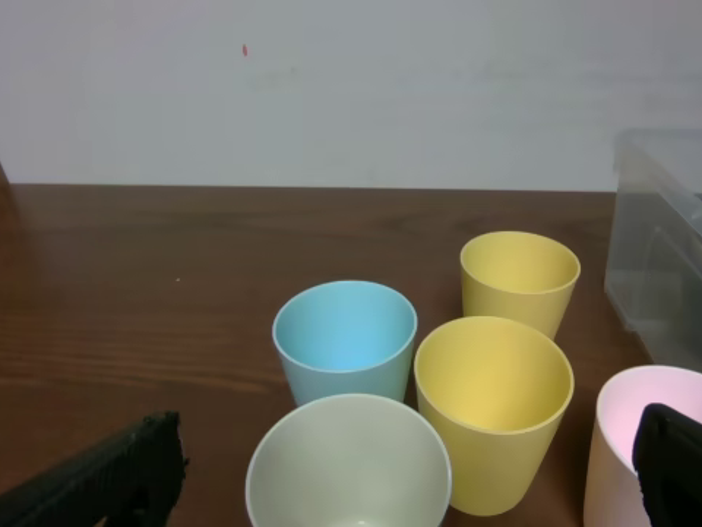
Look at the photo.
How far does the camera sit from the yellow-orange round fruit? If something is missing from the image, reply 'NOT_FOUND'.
NOT_FOUND
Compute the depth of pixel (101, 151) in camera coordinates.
0.631 m.
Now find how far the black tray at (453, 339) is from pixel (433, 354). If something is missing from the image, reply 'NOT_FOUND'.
NOT_FOUND
